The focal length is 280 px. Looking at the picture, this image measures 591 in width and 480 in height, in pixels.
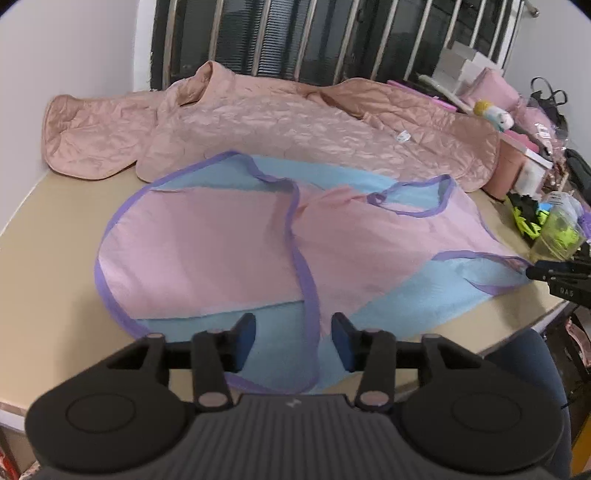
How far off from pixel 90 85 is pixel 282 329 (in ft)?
2.047

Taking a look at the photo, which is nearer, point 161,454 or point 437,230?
point 161,454

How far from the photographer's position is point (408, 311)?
0.743 feet

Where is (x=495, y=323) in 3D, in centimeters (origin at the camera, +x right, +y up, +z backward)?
(22.1, -7.8, -23.8)

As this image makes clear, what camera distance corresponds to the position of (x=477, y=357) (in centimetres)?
7.2

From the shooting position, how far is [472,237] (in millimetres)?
357

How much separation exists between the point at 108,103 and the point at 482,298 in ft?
2.427

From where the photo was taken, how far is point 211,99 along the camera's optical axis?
0.590 meters

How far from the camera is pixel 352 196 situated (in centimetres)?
35.3

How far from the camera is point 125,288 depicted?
190 mm

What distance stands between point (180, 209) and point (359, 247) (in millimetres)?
190

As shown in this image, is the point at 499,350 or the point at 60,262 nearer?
the point at 60,262

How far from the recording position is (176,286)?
0.203 meters

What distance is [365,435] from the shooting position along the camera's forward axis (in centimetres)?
4.7

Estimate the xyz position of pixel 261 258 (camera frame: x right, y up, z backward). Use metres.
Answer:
(-0.029, -0.005, -0.241)

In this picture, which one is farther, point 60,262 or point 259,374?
point 60,262

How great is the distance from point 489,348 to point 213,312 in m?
0.264
